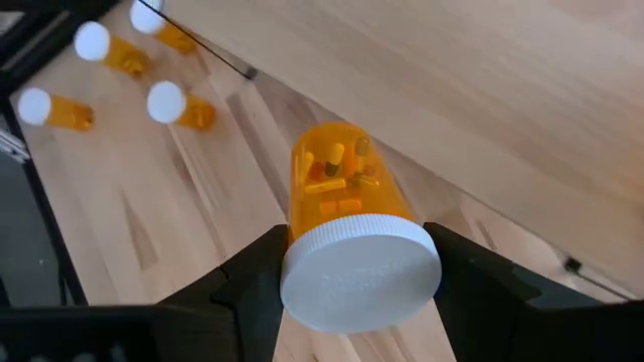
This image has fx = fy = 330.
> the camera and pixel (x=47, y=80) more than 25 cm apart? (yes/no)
yes
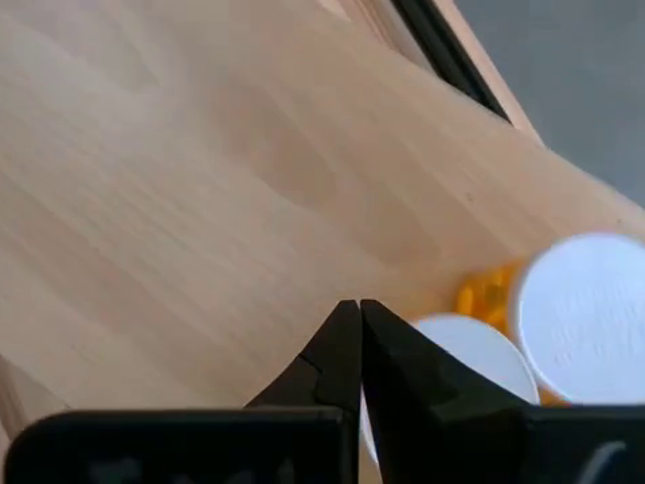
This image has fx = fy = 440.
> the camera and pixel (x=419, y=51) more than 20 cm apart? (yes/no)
yes
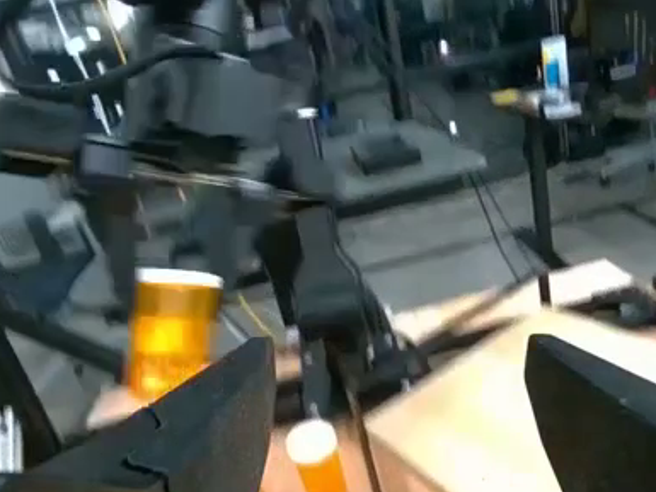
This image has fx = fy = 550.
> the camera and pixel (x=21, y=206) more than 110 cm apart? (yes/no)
yes
